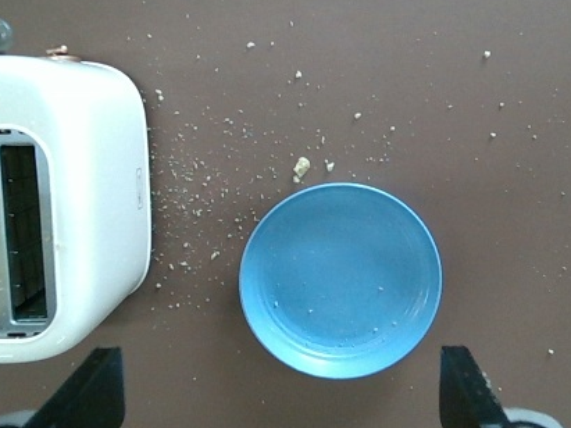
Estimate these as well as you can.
Of two statements, 'the toaster is left of the centre' and 'the toaster is right of the centre', which is true, the second or the first?
The first.

Which sideways direction, left or right, would not bring the gripper nearer to the toaster as the camera sees it?
Right.

